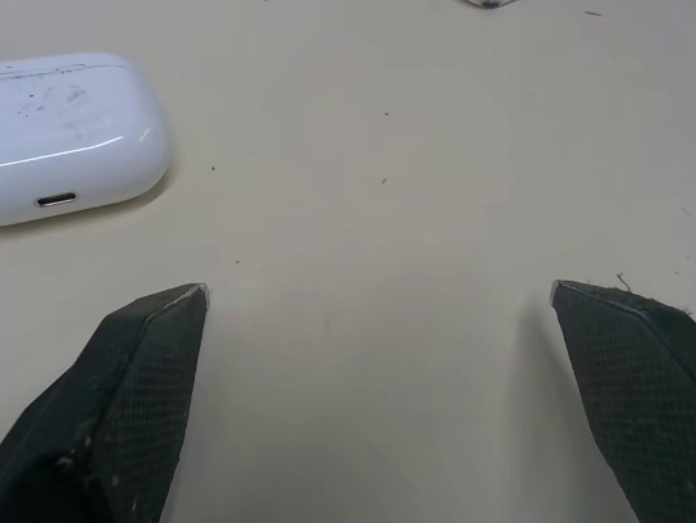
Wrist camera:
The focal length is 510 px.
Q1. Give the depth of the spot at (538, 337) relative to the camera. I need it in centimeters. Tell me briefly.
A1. The distance between the lens and the spot at (538, 337) is 11.3 centimeters.

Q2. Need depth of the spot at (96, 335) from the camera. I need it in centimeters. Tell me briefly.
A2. The estimated depth of the spot at (96, 335) from the camera is 7.0 centimeters.

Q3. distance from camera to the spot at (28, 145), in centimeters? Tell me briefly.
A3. The spot at (28, 145) has a depth from the camera of 10.7 centimeters.

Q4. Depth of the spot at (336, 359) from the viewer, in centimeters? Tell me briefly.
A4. Along the camera's viewing axis, the spot at (336, 359) is 10.5 centimeters out.

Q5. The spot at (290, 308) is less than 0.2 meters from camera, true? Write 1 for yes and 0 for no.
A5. 1

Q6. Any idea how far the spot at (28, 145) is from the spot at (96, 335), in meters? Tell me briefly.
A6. The spot at (28, 145) and the spot at (96, 335) sit about 0.062 meters from each other.

